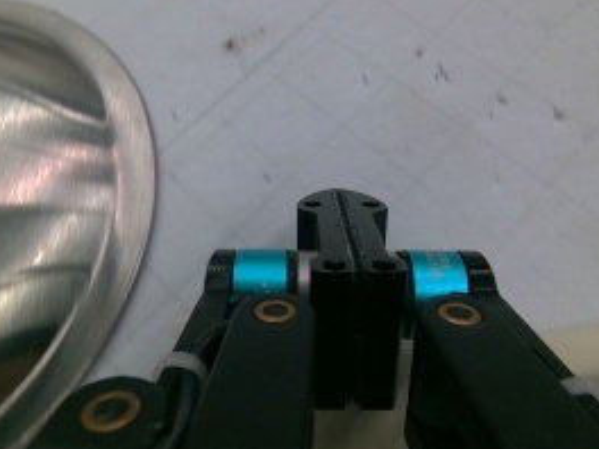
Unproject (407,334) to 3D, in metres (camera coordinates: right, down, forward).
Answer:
(0.017, 0.017, 0.078)

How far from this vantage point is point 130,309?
11.2cm

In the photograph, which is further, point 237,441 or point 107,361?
point 107,361

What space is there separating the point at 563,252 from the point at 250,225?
2.81 inches

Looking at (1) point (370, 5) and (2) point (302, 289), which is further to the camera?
(1) point (370, 5)

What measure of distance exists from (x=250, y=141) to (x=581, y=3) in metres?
0.101

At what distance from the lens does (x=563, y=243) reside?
4.39 inches

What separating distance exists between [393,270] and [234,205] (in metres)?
0.057

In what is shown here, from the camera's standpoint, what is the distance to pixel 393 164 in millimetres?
122

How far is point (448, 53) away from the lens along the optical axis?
0.133 meters

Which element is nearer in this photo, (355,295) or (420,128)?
(355,295)

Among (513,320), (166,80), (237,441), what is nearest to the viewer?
(237,441)

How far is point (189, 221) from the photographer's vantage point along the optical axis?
4.71 inches

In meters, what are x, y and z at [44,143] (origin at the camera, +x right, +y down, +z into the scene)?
(-0.066, -0.021, 0.126)

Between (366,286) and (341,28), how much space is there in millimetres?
93

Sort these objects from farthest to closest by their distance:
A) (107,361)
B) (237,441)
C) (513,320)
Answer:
(107,361)
(513,320)
(237,441)

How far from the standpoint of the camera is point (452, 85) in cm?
13.0

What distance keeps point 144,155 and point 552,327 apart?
0.341ft

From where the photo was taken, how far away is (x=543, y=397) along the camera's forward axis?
2.08 inches

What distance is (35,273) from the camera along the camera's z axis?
11.5cm

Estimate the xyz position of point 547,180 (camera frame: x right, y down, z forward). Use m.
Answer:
(0.059, -0.011, 0.118)

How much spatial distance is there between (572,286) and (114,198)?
0.354 ft

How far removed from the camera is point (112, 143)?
127 mm
